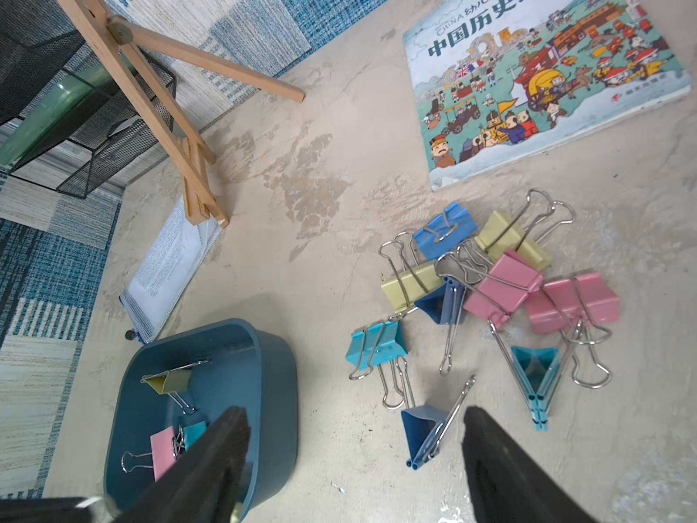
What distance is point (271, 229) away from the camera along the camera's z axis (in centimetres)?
41.5

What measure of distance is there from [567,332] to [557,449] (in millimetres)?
73

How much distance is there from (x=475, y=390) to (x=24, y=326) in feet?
2.768

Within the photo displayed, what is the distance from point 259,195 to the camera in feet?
1.485

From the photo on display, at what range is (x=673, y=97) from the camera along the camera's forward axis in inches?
8.38

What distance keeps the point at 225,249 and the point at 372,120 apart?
28.1cm

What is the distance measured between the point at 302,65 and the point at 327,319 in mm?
413

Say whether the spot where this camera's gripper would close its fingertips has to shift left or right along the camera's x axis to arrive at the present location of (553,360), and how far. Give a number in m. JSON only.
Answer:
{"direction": "right", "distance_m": 0.119}

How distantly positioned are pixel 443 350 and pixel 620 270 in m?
0.136

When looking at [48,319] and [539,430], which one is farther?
[48,319]

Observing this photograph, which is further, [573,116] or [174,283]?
[174,283]

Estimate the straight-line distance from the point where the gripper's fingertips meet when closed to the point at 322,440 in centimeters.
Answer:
21.8

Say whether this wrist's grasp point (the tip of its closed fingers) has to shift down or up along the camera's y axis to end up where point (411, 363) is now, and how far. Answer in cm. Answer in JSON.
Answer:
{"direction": "down", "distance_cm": 3.5}

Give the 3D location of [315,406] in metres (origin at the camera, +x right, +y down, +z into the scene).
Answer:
(-0.033, 0.135, 0.295)

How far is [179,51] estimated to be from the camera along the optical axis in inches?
14.02

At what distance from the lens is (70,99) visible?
0.414 metres

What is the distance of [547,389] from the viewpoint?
171 millimetres

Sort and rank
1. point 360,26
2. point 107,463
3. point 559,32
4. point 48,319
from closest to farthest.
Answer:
point 559,32 < point 107,463 < point 360,26 < point 48,319

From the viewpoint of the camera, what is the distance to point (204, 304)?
1.456 feet

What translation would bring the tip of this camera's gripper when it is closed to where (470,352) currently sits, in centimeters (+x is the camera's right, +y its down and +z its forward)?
(9.8, 2.0, 14.3)

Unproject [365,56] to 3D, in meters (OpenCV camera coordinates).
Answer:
(0.025, -0.272, 0.417)

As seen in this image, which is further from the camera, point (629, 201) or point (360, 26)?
point (360, 26)

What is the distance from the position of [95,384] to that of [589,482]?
719mm

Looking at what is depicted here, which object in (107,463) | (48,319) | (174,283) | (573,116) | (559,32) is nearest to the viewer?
(573,116)

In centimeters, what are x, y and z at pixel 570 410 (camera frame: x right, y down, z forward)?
(15.0, 9.4, 19.7)

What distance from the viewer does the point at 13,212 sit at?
63.0 centimetres

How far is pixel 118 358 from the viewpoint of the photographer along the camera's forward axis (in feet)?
1.740
